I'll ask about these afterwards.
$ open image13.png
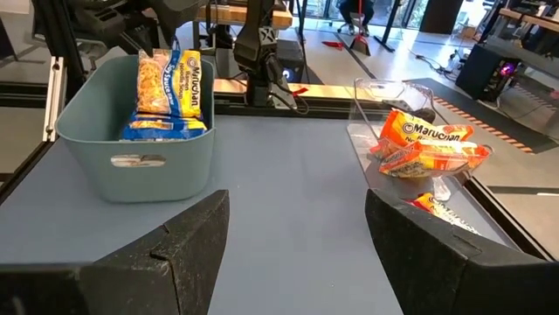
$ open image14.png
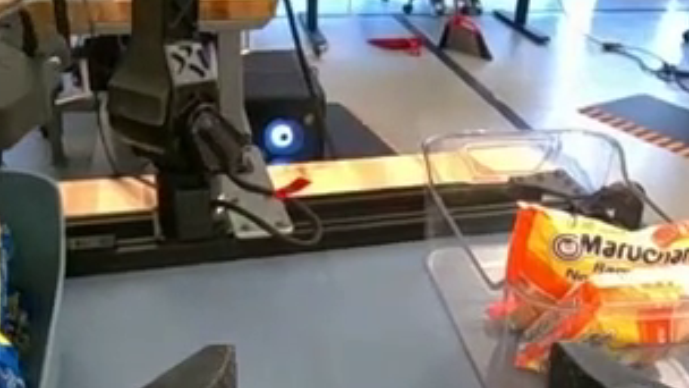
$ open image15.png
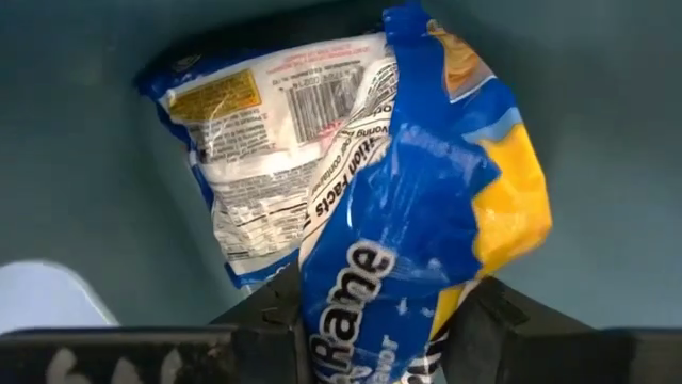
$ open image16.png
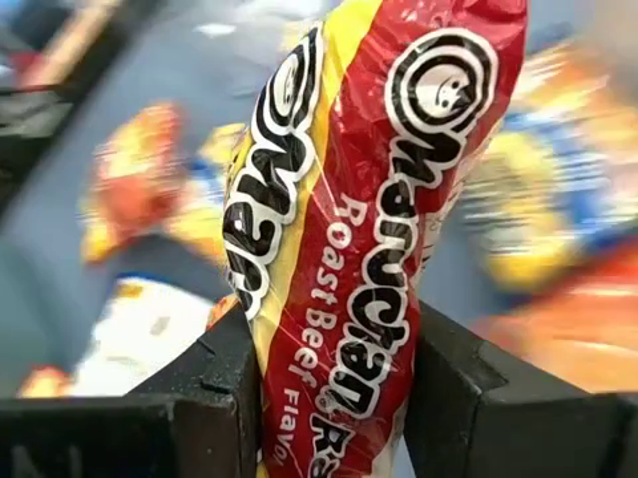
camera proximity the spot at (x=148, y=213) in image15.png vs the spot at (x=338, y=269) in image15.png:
the spot at (x=338, y=269) in image15.png
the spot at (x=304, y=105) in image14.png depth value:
2064 mm
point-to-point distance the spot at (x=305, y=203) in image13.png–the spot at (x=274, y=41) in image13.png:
316 mm
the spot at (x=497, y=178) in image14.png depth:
697 mm
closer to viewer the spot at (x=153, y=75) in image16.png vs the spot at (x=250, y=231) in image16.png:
the spot at (x=250, y=231) in image16.png
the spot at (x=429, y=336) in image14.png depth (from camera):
541 mm
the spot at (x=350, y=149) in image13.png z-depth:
567 mm
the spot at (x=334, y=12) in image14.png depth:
4676 mm
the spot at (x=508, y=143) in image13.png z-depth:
2366 mm
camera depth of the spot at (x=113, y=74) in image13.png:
476 mm
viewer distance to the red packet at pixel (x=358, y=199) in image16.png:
66 mm
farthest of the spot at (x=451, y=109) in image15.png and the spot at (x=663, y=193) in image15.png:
the spot at (x=663, y=193) in image15.png
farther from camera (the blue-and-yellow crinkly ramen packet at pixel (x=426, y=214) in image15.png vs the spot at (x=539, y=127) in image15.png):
the spot at (x=539, y=127) in image15.png
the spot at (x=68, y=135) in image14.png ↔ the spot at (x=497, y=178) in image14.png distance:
1995 mm
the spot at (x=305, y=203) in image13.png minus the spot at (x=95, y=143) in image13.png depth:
125 mm
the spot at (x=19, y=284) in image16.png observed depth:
418 mm
